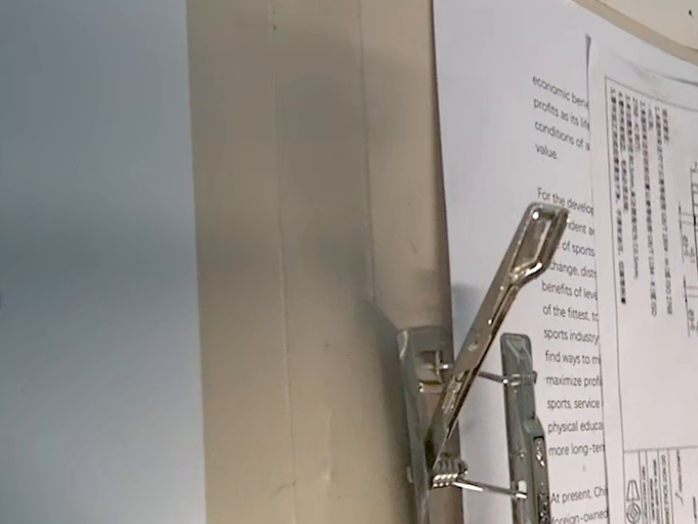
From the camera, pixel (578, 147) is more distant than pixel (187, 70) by 1.8 inches.
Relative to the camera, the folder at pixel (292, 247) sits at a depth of 6.7 inches.
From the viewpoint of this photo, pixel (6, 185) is 6.0 inches away.
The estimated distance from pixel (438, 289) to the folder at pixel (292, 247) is 1.5 inches.
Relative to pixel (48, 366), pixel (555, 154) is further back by 2.5 inches.
